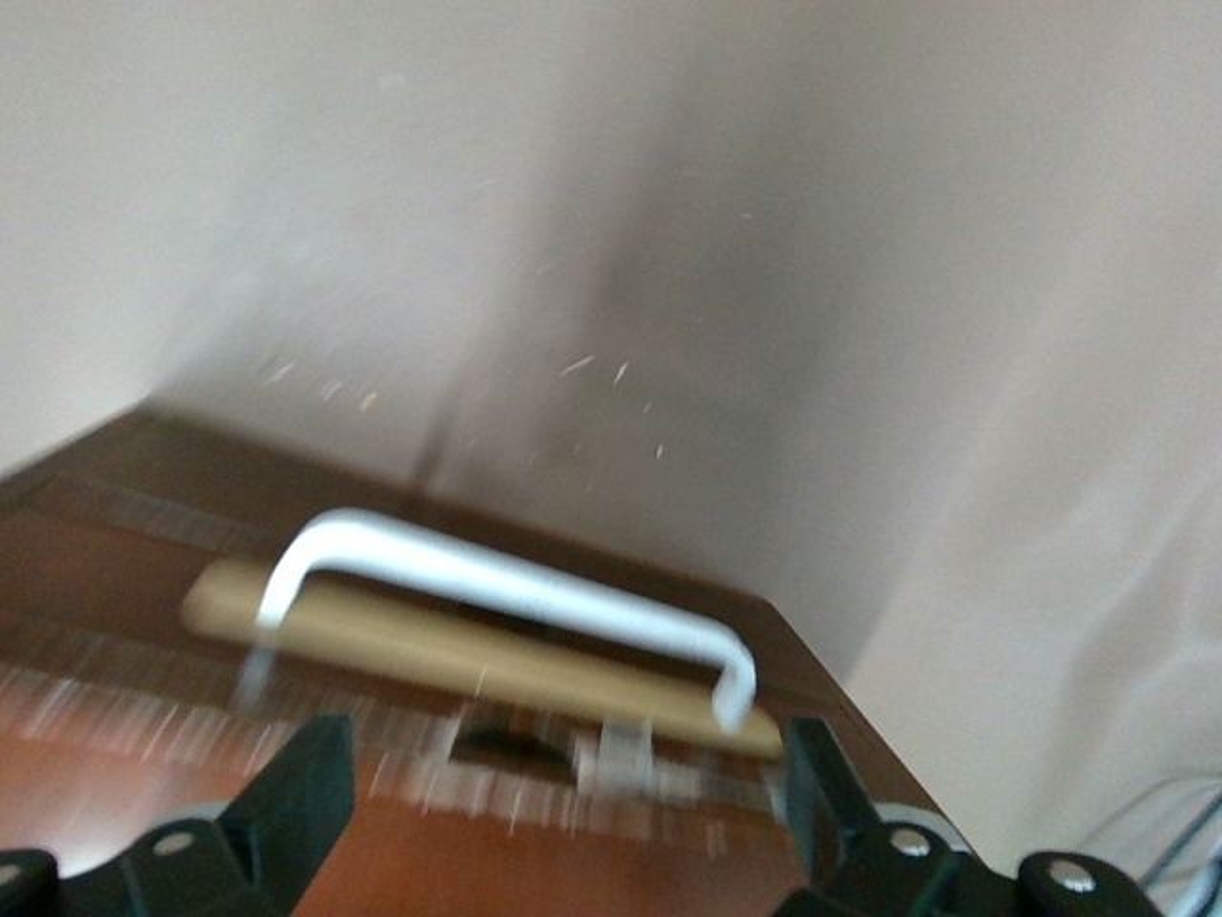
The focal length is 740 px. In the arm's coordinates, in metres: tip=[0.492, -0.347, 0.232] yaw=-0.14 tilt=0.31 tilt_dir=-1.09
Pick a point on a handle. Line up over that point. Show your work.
Handle: at (506, 593)
Going straight down, the gripper lands at: (537, 569)
Offset right in the picture ≈ -0.010 m
Offset up in the picture ≈ -0.005 m
Picture right, in the arm's axes = (cos(yaw), sin(yaw)) = (cos(-0.14), sin(-0.14)) = (0.990, -0.140)
Picture up, in the arm's axes = (-sin(yaw), cos(yaw)) = (0.140, 0.990)
Move = offset right × picture right + offset up × picture up = -0.010 × (0.990, -0.140) + (-0.005) × (0.140, 0.990) = (-0.011, -0.004) m
Target = tip + move = (0.492, -0.347) + (-0.011, -0.004) = (0.481, -0.351) m
Distance to move = √((-0.011)² + (-0.004)²) = 0.012 m
Lined up before moving (within 0.02 m)? 0.012 < 0.02, so yes
